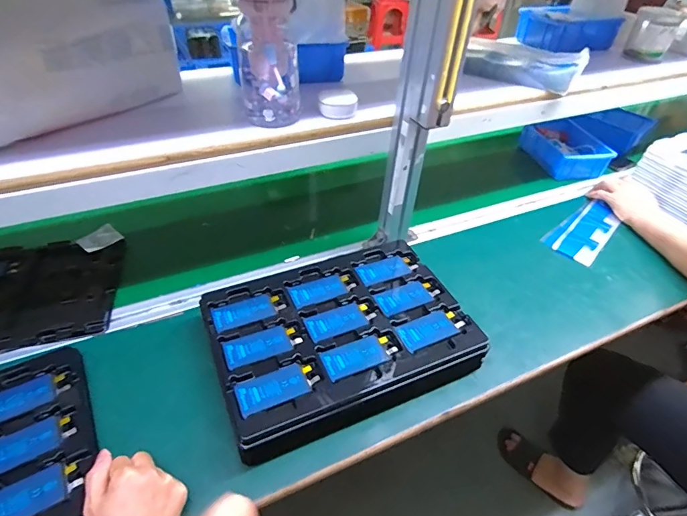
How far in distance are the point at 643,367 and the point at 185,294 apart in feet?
3.073

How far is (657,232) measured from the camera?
741 mm

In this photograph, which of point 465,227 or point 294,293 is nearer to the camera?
point 294,293

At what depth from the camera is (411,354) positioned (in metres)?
0.530

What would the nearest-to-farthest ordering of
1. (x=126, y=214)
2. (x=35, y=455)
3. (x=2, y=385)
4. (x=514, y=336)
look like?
1. (x=35, y=455)
2. (x=2, y=385)
3. (x=514, y=336)
4. (x=126, y=214)

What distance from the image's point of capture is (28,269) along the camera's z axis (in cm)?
64.9

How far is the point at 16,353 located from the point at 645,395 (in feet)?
3.706

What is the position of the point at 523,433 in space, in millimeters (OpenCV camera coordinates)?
(508, 493, 1174)

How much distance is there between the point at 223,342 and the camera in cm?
52.7

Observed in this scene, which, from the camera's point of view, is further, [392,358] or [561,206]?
[561,206]

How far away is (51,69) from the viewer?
492 millimetres

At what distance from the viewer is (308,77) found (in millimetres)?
694

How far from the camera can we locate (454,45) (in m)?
0.490

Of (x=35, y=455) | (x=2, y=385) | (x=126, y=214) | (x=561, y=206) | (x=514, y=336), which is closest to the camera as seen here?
(x=35, y=455)

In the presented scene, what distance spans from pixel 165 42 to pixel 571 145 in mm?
916

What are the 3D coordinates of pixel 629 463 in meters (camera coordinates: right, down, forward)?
(0.771, 0.553, 1.122)

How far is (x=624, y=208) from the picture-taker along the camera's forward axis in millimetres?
822

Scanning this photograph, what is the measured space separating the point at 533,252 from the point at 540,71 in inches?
12.22

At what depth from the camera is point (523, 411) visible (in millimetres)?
1190

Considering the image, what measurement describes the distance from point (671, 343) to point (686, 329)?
0.216ft

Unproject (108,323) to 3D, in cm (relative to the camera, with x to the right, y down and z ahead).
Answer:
(-33.2, 9.2, 59.0)

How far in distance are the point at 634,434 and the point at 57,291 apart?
1143mm

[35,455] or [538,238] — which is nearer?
[35,455]
